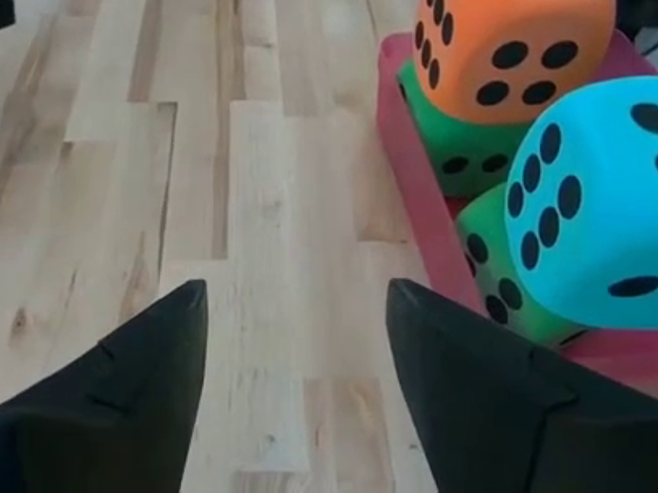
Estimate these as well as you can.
### In gripper coordinates, how is the orange die at (516, 7) offset from the fingertips (centimetres)?
11.4 cm right; 6.0 cm up; 16.8 cm forward

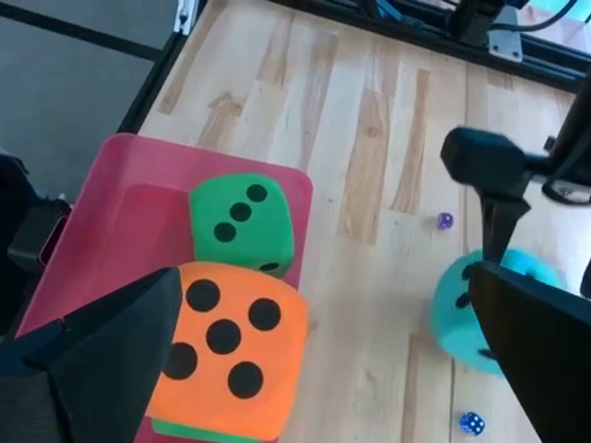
### In gripper coordinates, how is the orange-red die at (227, 383) offset from the fingertips (centimetres)?
4.4 cm left; 8.3 cm down; 5.4 cm forward

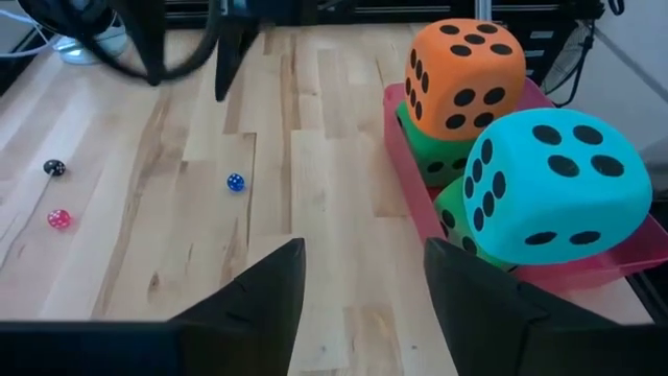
### In gripper coordinates, how is the orange die at (464, 66) offset from the fingertips (centimetres)?
8.6 cm right; 5.7 cm up; 17.6 cm forward

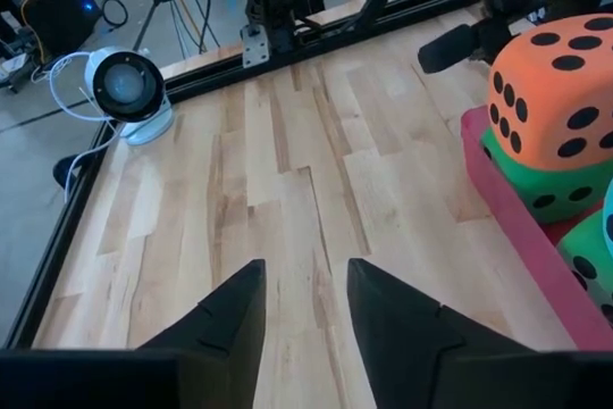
### In gripper coordinates, how is the orange-red die at (576, 131) offset from the fingertips (centimetres)?
16.5 cm right; 2.5 cm up; 11.9 cm forward

